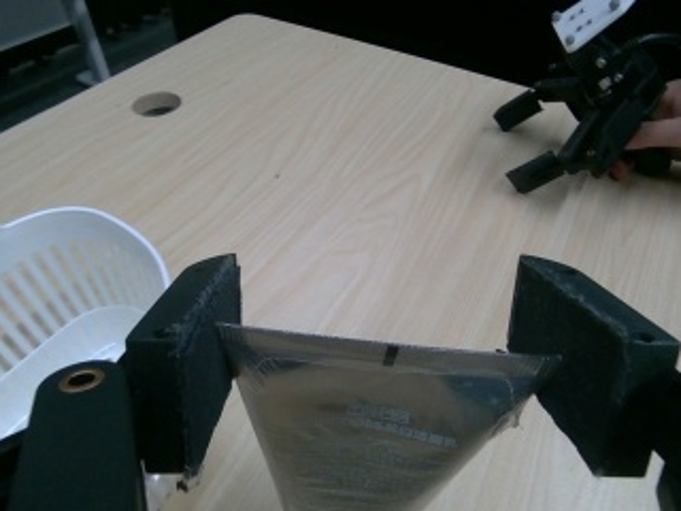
Operator: Pixel 218,375 vs pixel 92,54, which is nearer the lens?
Robot: Pixel 218,375
Operator: Give the depth of pixel 328,441 relative to the camera. Measure in m.
Robot: 0.083 m
Operator: Which of the two, pixel 128,411 or pixel 607,262, is further from the camera?
Robot: Pixel 607,262
Operator: At what distance from the camera does pixel 258,288 appear (m)?
Robot: 0.317 m
Operator: Estimate how far from the lens pixel 277,448 is. Measure in m.
Robot: 0.089 m
Operator: distance from pixel 607,262 to pixel 92,54 (m)?
Robot: 1.875 m
